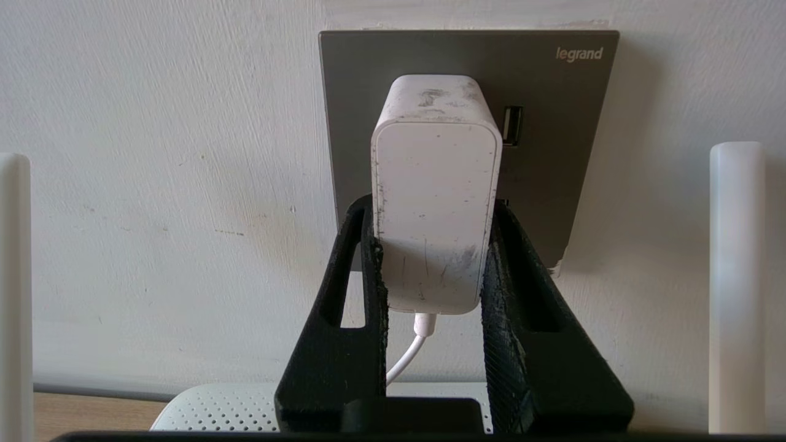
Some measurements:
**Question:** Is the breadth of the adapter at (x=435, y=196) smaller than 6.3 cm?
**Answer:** Yes

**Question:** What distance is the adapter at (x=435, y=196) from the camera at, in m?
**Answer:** 0.101 m

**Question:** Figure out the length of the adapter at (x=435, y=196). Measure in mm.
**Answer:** 72 mm

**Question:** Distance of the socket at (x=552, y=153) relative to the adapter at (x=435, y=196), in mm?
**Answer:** 61 mm

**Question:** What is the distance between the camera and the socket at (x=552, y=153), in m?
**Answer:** 0.138 m

